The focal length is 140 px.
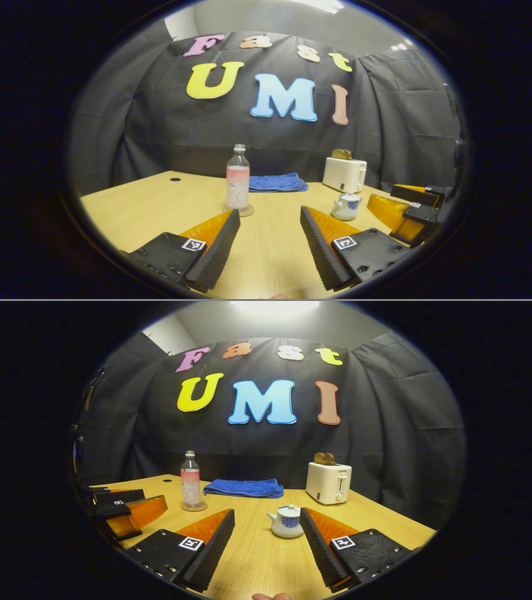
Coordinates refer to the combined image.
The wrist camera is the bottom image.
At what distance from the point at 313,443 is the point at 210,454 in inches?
21.69

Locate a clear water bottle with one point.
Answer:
[190, 479]

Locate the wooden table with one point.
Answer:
(374, 516)

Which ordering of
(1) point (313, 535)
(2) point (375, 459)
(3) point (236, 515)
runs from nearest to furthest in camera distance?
(1) point (313, 535), (3) point (236, 515), (2) point (375, 459)

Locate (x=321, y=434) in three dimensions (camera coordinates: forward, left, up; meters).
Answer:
(0.662, -0.296, 0.120)

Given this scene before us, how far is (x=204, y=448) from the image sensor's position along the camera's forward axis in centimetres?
67.2

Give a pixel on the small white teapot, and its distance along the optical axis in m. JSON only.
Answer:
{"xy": [285, 521], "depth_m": 0.235}

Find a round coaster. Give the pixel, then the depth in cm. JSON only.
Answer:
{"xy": [194, 507], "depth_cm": 34.4}

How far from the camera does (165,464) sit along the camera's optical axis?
2.194 ft

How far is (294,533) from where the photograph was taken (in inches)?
9.05

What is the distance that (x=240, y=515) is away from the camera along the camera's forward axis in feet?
1.171

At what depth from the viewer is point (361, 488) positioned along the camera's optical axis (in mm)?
616

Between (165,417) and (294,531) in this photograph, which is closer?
(294,531)

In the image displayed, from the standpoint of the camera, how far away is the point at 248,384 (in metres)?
0.669

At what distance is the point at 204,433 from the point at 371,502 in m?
0.899

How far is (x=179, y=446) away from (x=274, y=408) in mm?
598

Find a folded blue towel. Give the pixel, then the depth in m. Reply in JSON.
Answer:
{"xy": [244, 488], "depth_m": 0.556}

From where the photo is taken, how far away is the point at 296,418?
657 millimetres

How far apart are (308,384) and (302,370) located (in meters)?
0.140

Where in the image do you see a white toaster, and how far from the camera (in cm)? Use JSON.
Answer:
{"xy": [328, 481], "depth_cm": 42.5}

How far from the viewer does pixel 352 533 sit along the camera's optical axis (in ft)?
0.232

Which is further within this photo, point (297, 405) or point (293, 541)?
point (297, 405)

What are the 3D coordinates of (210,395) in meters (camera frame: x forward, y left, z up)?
(0.648, 0.319, 0.382)
